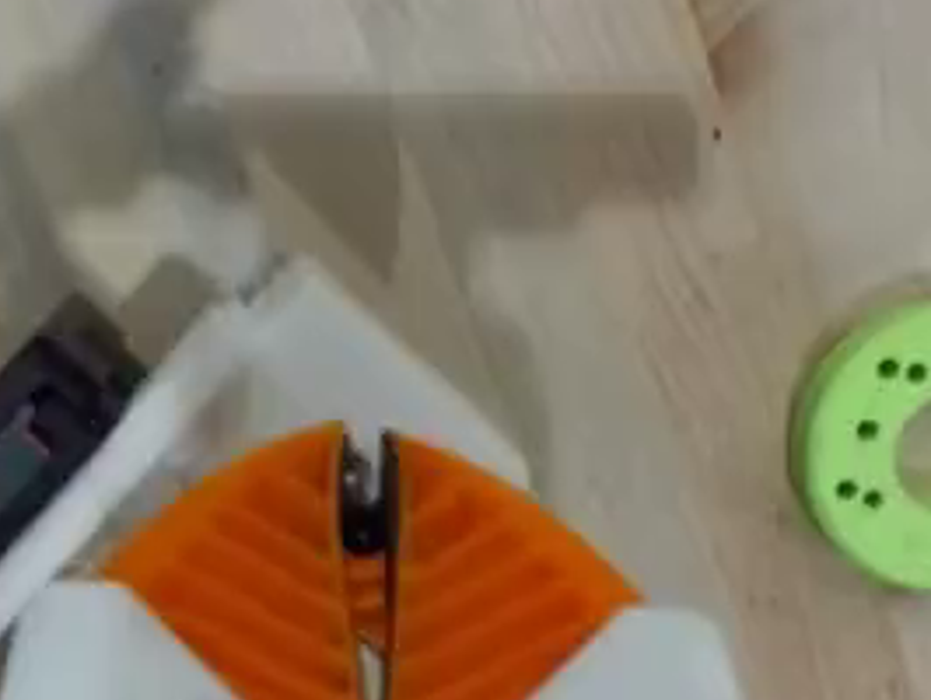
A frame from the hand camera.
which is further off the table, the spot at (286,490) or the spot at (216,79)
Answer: spot at (286,490)
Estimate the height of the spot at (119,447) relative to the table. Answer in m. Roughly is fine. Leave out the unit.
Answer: 0.20
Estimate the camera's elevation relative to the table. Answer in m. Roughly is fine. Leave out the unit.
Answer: 0.39
